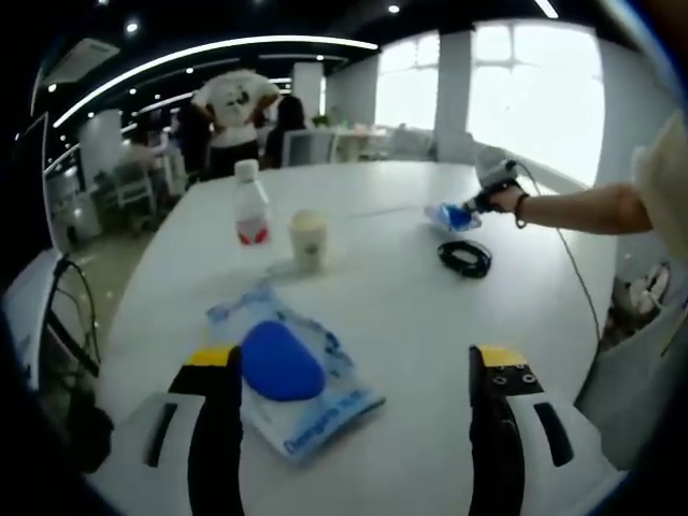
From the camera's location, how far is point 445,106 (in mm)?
2462

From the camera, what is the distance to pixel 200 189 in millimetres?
733

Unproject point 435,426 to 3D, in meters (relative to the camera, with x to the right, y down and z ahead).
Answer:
(0.078, 0.163, 0.157)

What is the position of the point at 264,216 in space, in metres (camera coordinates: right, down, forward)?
(-0.117, -0.047, 0.286)

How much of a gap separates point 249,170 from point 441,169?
1119 millimetres

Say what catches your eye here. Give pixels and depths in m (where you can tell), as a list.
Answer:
- red label [253,230]: 0.282 m
- blue packet [295,371]: 0.195 m
- coiled black cable [463,258]
- paper cup [307,240]: 0.317 m

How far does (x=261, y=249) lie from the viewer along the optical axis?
394mm

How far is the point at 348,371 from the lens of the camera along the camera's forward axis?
196mm

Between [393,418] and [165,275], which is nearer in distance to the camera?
[393,418]

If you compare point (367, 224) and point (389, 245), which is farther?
point (367, 224)

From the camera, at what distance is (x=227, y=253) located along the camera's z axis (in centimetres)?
38.2

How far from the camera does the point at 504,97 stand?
1663 mm

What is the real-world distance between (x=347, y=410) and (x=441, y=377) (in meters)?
0.11

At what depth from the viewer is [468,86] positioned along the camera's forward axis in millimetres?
2020

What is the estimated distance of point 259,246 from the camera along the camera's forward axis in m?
0.30

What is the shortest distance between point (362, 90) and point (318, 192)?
187.77 inches

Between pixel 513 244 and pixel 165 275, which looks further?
pixel 513 244

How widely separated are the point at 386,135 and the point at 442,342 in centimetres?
322.6
